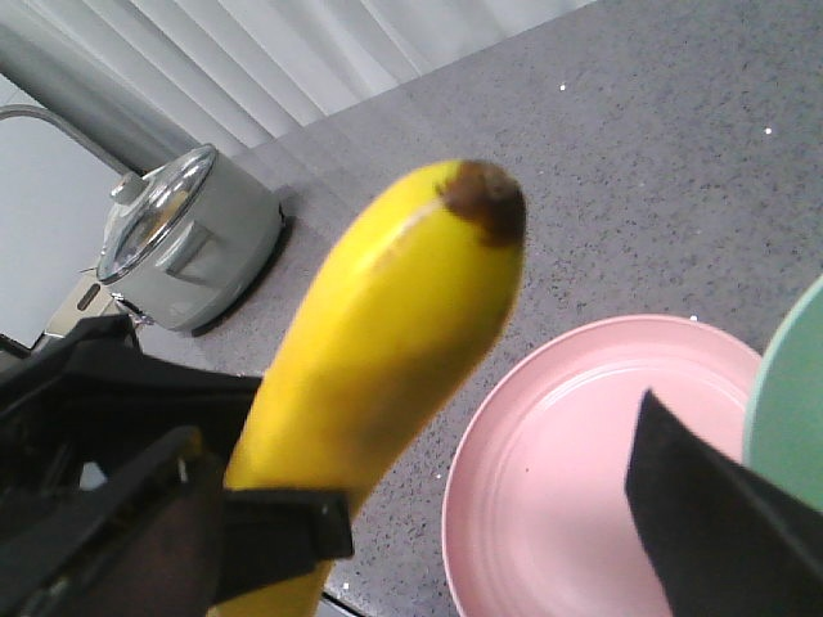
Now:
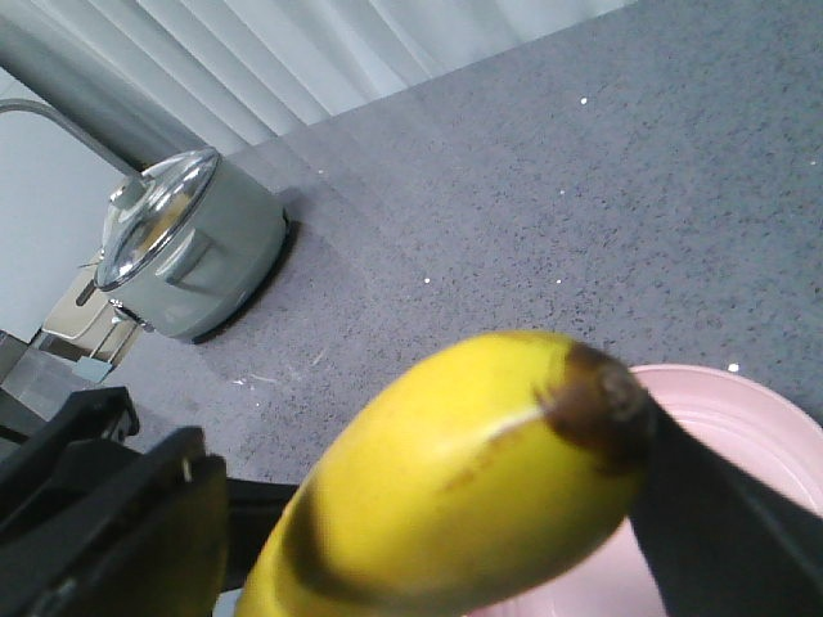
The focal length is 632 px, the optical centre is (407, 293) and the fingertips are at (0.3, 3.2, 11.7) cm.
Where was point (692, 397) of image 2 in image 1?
[652, 345]
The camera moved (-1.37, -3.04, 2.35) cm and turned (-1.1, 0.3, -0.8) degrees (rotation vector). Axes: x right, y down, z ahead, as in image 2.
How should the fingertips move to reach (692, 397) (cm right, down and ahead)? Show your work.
Match in image 1: (652, 345)
Lens distortion: small
Without the rotation = (652, 345) rotated by (1.1, -0.3, 0.8) degrees = (647, 336)
Shift in y = 336 - 397 = -61 px
Pixels from centre = 336 - 293 = 43 px
Depth = (focal length × move down - pixels from centre × move ahead) / shift = (632 × (-3.04) - 43 × 2.35) / (-61) = (-1921.28 - 101.05) / (-61) = -2022.33 / (-61) = 33.2 cm
Right of the camera = (x - centre x) × depth / focal length = (692 - 407) × 33.2 / 632 = 15.0 cm
Down from the camera = (y - centre y) × depth / focal length = (397 - 293) × 33.2 / 632 = 5.5 cm
Offset = (right, down, depth) - fingertips = (15.0, 5.5, 33.2) - (0.3, 3.2, 11.7) = (14.7, 2.3, 21.5) cm
Would the fingertips close on that exact spot? no
